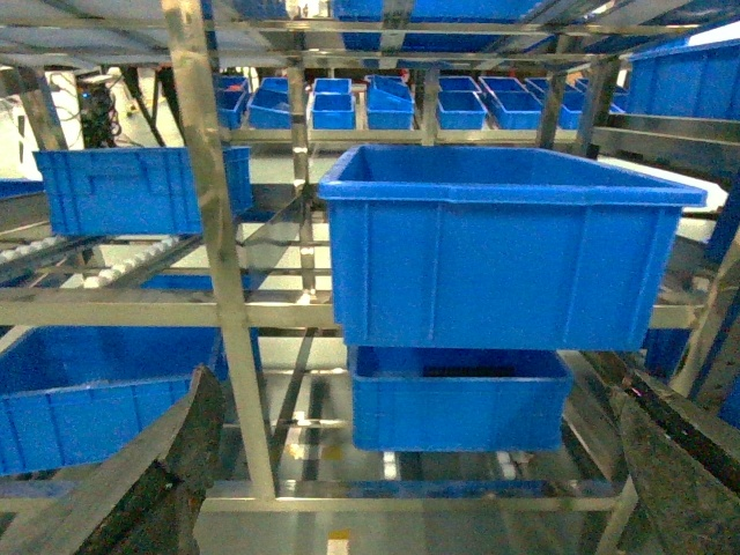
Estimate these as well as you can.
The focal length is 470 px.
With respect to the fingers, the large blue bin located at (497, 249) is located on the right.
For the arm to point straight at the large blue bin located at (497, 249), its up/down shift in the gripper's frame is 12.1 cm down.
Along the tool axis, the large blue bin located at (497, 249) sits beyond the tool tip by 32.1 cm.
